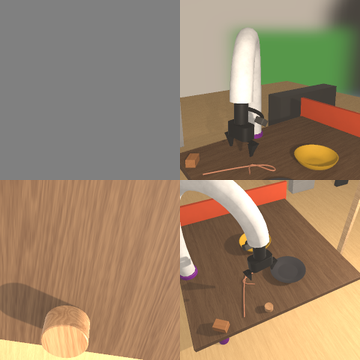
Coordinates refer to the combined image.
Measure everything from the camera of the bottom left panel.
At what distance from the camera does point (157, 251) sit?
0.219 m

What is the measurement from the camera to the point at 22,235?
217 millimetres

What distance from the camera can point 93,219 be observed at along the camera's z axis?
0.682ft

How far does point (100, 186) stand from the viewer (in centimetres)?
19.5

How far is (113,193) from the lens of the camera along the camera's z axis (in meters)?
0.197

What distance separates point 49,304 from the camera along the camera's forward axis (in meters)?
0.251

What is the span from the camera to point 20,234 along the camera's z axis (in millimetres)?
217
